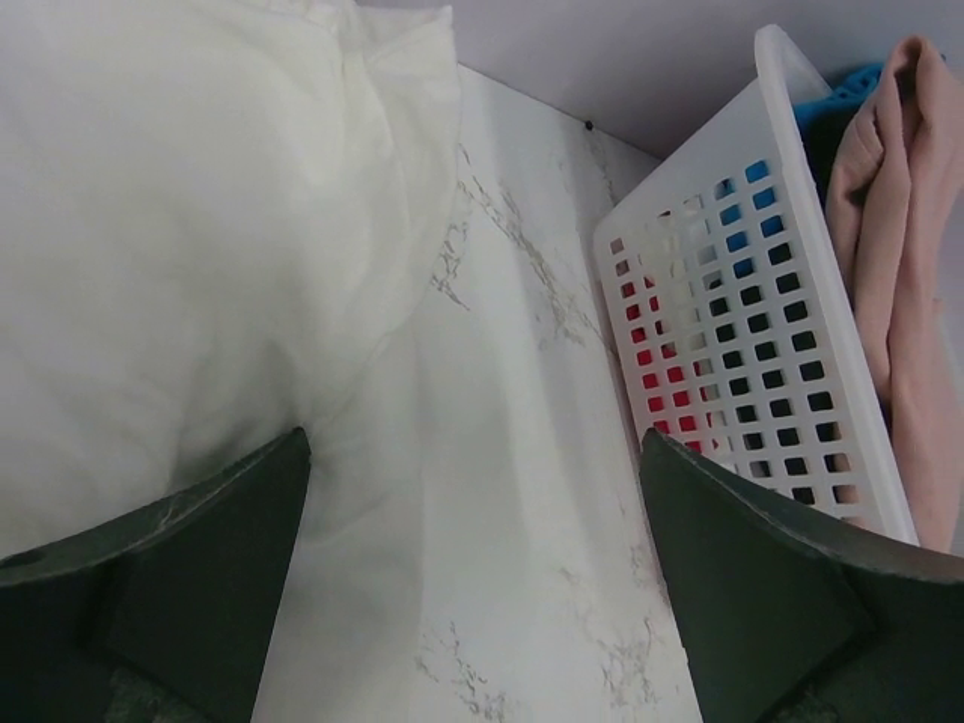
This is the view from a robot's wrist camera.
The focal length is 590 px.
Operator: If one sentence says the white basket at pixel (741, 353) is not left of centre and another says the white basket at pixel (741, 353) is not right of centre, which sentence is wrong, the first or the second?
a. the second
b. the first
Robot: a.
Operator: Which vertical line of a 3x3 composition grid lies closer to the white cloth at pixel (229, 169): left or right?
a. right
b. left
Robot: b.
